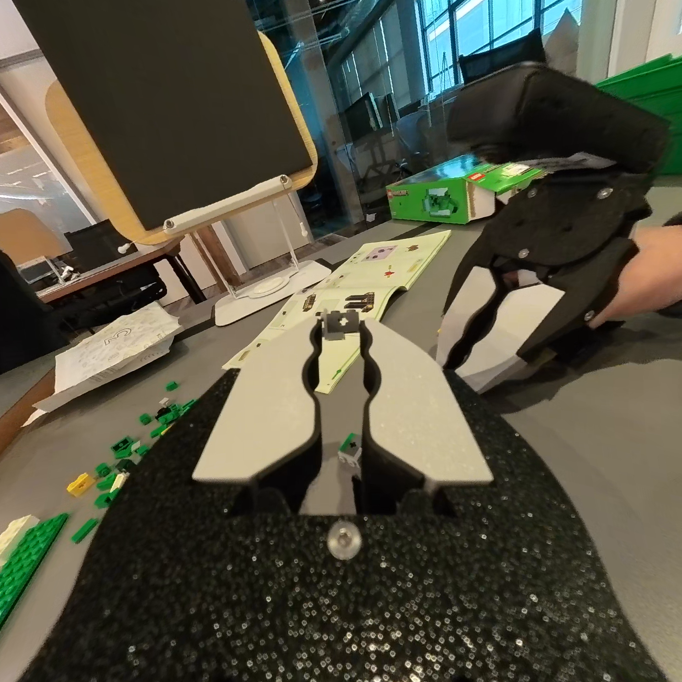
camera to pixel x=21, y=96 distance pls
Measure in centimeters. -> 259.0
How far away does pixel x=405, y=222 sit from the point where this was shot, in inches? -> 25.6
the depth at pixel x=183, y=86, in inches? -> 16.7
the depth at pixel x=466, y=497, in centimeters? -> 6.0
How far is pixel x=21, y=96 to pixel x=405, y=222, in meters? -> 4.094
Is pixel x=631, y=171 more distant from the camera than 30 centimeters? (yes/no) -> No.
